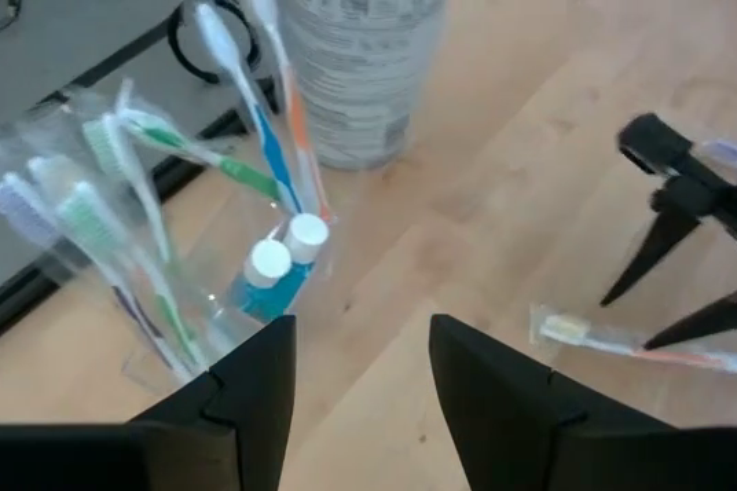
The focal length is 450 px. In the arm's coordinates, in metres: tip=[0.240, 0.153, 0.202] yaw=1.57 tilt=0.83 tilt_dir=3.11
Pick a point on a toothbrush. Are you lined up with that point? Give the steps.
Toothbrush: at (220, 41)
Going straight down, the gripper lands at: (325, 425)
Gap right in the image ≈ -0.059 m
Gap up in the image ≈ 0.163 m
Image right, in the arm's axes = (cos(yaw), sin(yaw)) = (cos(1.57), sin(1.57)) = (0.001, 1.000)
Image up, in the arm's axes = (-sin(yaw), cos(yaw)) = (-1.000, 0.001)
Move = gap right × image right + gap up × image up = -0.059 × (0.001, 1.000) + 0.163 × (-1.000, 0.001) = (-0.163, -0.059) m
Goal = tip + move = (0.240, 0.153) + (-0.163, -0.059) = (0.077, 0.094) m
Length of the move = √((-0.163)² + (-0.059)²) = 0.173 m
Lined up (within 0.02 m)? 0.173 ≥ 0.02, so no
